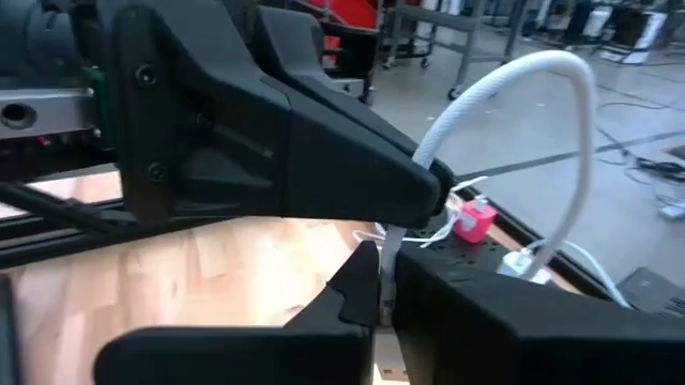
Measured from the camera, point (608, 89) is 405 cm away.
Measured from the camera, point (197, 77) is 9 cm away.
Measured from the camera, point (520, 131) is 285 cm away.
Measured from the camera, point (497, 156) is 243 cm away.
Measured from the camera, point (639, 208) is 204 cm away.
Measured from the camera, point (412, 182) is 8 cm away.
